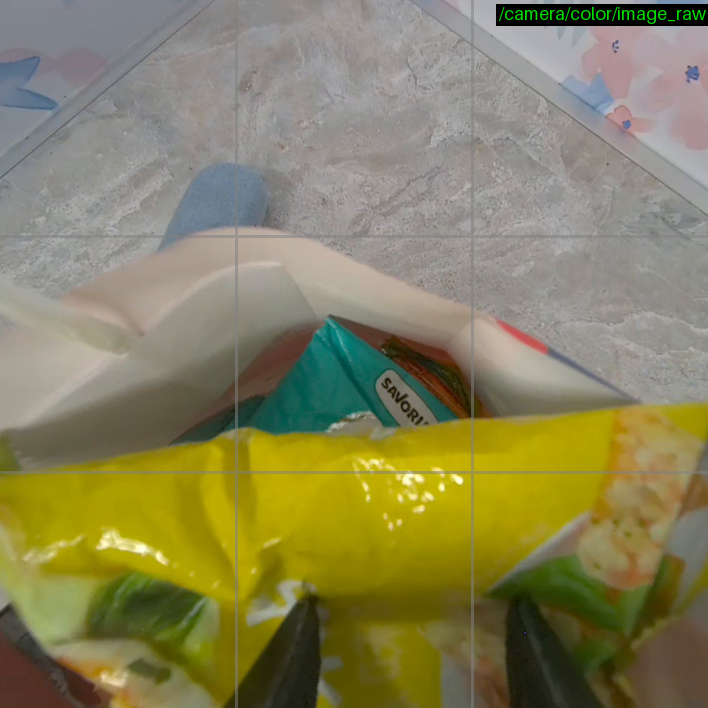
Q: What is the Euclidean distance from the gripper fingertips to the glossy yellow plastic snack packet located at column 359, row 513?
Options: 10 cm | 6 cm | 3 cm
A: 3 cm
